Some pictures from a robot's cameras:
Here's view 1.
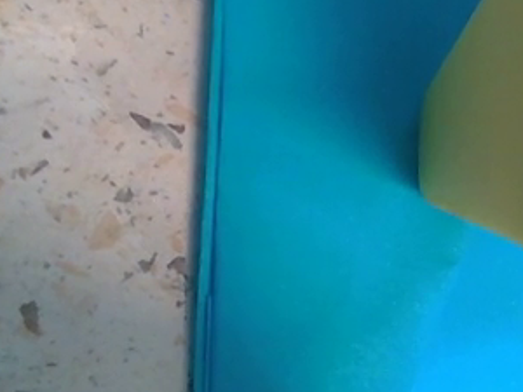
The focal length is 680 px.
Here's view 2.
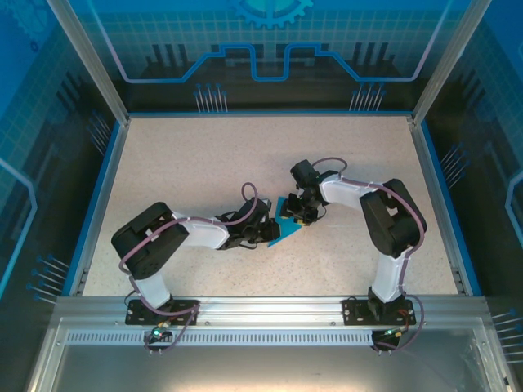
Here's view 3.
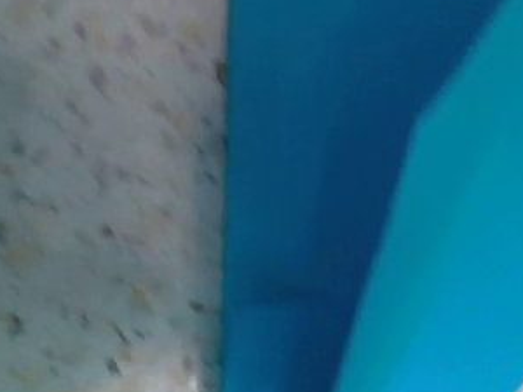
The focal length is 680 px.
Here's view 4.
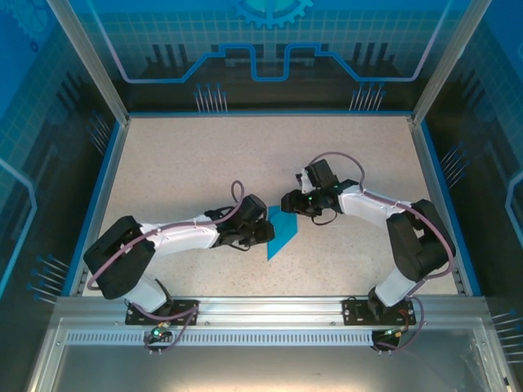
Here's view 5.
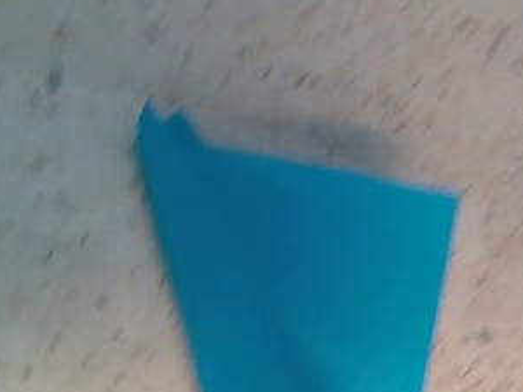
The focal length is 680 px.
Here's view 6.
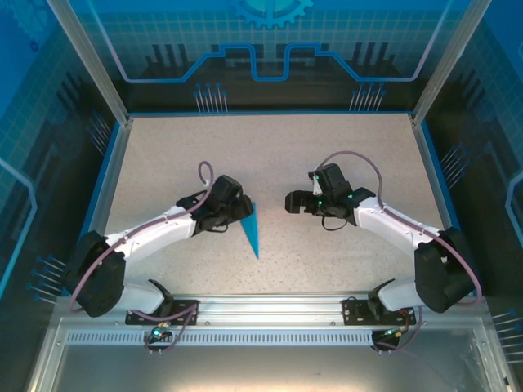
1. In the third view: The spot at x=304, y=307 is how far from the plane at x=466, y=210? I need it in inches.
approx. 1.7 inches
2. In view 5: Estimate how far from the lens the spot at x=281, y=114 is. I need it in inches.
approx. 7.2 inches
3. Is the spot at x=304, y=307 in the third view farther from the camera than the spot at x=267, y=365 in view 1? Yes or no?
yes
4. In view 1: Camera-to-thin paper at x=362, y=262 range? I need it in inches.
approx. 3.8 inches
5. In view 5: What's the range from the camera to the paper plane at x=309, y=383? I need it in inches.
approx. 6.5 inches
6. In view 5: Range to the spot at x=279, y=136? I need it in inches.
approx. 7.2 inches
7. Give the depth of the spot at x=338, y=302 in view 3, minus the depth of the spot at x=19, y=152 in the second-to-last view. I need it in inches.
-1.3 inches
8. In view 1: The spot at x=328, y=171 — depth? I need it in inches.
approx. 3.8 inches
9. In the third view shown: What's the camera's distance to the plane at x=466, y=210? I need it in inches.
approx. 5.6 inches
